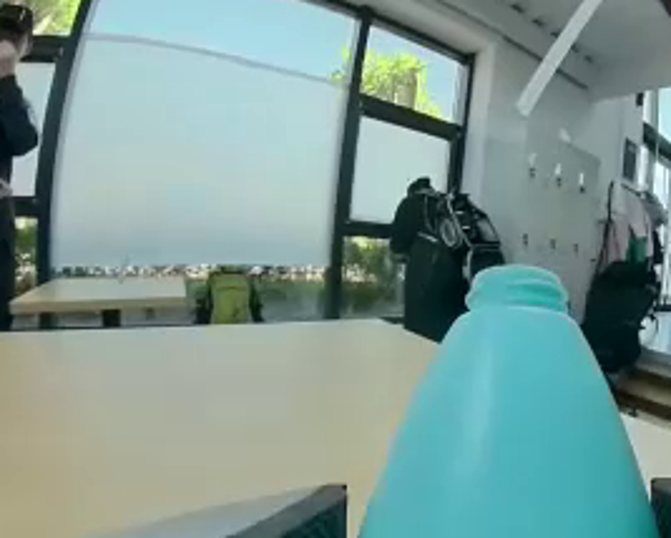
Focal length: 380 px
Prompt: Can you tell me whether the surface at (x=212, y=106) or the surface at (x=642, y=230) is closer to the camera?
Response: the surface at (x=212, y=106)

Prompt: i need the depth for the surface at (x=343, y=197)
I need it in meters.
Response: 2.65 m

Prompt: nearer the camera? the surface at (x=659, y=245) or the surface at (x=541, y=252)
Response: the surface at (x=541, y=252)

Prompt: How far back from the lens is the surface at (x=157, y=154)? I need it in meters.
Response: 2.31 m

